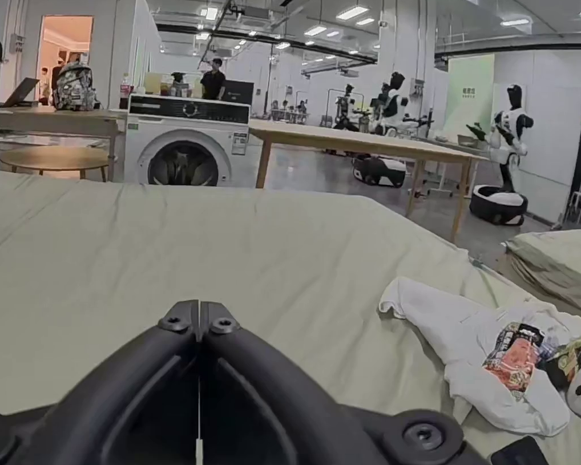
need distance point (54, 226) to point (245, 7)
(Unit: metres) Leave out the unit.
8.73
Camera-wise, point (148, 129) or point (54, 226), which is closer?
point (54, 226)
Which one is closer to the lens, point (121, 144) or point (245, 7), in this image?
point (121, 144)
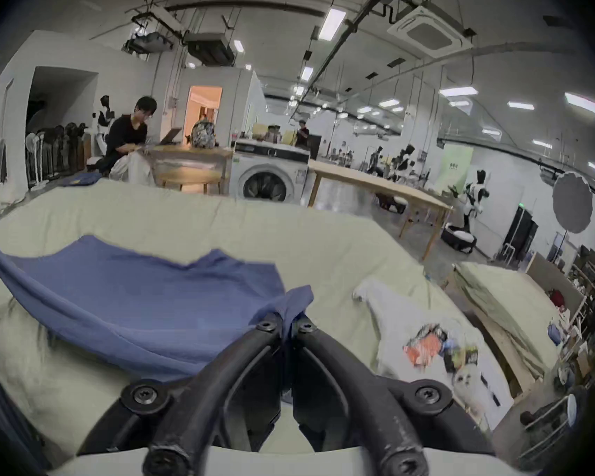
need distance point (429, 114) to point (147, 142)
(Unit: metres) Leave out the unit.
7.41
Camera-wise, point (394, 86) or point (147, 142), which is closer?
point (147, 142)
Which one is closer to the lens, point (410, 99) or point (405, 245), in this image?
point (405, 245)
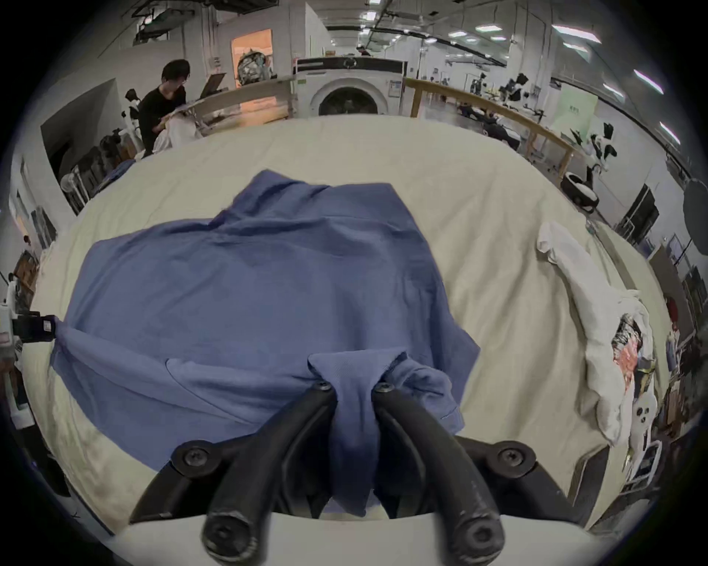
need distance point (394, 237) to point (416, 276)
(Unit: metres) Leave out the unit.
0.05
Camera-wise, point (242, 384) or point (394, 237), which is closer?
point (242, 384)
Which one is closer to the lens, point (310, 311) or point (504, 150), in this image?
point (310, 311)
